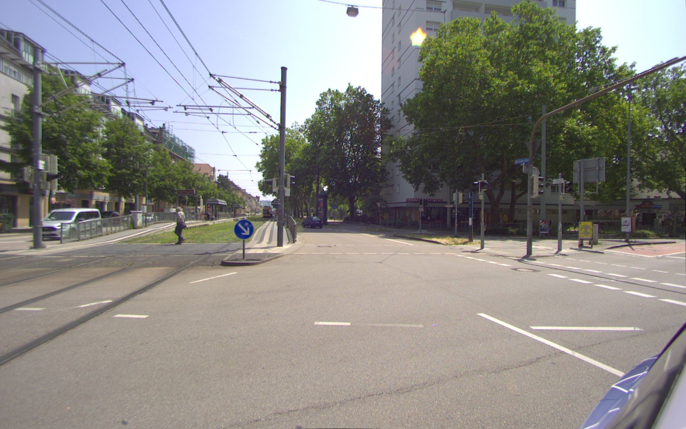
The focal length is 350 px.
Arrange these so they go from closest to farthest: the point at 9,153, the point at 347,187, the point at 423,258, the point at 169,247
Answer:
the point at 423,258, the point at 169,247, the point at 9,153, the point at 347,187

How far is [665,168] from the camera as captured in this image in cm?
3615

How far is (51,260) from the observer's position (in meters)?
10.9

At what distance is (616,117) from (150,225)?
128ft

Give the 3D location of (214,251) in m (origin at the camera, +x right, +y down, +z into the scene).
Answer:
(-4.92, 1.56, 14.14)

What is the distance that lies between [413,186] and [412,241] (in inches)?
952

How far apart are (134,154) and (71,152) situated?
15173mm

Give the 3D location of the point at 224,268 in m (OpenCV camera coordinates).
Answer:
(-3.11, 1.52, 9.66)

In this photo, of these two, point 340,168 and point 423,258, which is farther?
point 340,168

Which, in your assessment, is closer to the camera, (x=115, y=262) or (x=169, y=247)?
(x=115, y=262)

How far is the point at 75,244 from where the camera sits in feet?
53.6

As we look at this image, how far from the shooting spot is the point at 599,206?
1995 inches

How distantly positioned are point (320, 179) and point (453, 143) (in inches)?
1524

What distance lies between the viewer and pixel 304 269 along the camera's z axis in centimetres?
949

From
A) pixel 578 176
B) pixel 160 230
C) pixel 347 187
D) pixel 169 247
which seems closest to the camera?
pixel 169 247

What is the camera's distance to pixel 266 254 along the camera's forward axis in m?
12.2

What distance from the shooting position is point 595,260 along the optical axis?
41.4 ft

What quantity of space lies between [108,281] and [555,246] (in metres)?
18.6

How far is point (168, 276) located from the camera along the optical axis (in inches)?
330

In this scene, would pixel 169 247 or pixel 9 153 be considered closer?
pixel 169 247

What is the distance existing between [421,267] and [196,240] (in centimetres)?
1297

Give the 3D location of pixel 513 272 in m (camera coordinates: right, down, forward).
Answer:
(4.58, 1.55, 9.27)

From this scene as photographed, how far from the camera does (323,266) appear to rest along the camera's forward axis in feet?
32.4
